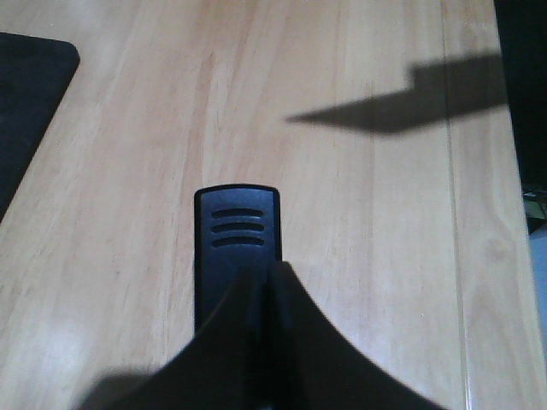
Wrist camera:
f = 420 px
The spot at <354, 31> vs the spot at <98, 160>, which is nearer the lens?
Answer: the spot at <98, 160>
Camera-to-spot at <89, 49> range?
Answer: 12.1 inches
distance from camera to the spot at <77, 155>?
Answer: 10.6 inches
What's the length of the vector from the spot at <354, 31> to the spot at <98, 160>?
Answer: 8.1 inches
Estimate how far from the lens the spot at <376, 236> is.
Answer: 9.5 inches
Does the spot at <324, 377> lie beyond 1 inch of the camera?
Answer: yes
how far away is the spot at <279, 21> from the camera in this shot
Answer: 12.7 inches
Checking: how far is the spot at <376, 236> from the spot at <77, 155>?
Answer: 7.5 inches
